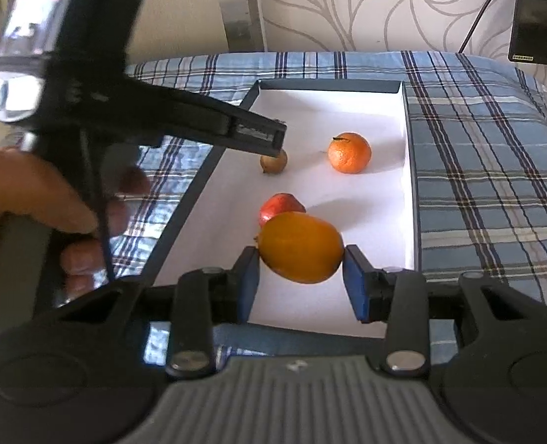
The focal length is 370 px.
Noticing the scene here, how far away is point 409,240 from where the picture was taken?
25.2cm

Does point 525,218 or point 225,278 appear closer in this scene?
point 225,278

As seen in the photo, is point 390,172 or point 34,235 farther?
point 390,172

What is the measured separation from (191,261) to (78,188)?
14.0 centimetres

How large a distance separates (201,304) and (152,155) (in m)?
0.353

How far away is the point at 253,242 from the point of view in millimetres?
288

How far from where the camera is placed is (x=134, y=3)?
0.373 ft

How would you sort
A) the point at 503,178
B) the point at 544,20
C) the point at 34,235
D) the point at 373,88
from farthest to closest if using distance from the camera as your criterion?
1. the point at 544,20
2. the point at 373,88
3. the point at 503,178
4. the point at 34,235

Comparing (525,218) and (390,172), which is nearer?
(525,218)

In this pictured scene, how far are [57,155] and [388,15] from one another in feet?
2.009

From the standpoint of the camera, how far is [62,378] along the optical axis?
51mm

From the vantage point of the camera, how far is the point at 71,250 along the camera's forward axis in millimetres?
145

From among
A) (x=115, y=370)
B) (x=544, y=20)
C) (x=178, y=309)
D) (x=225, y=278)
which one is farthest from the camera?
(x=544, y=20)

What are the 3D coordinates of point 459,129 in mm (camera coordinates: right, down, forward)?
(203, -96, 356)

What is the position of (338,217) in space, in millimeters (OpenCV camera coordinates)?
(52, -3, 295)

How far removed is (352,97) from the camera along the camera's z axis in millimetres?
389

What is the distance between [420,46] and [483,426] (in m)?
0.688

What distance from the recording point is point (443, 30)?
0.549 metres

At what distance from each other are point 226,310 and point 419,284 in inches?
1.94

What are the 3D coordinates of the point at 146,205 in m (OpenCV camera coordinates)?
(-0.123, -0.013, 0.344)

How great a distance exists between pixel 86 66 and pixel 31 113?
25mm

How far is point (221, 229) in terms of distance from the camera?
0.988ft

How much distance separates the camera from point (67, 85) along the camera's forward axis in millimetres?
103
